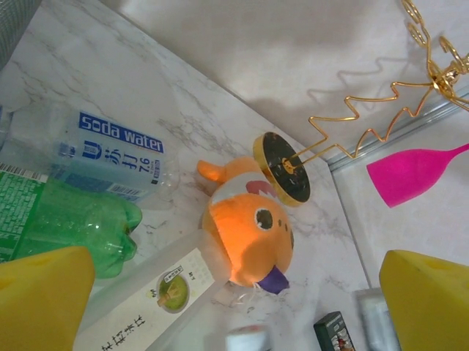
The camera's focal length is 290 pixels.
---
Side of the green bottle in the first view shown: left.
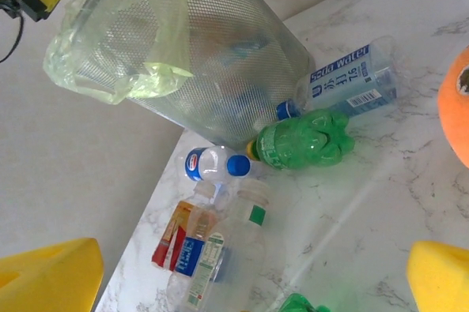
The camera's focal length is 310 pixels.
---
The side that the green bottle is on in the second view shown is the right.
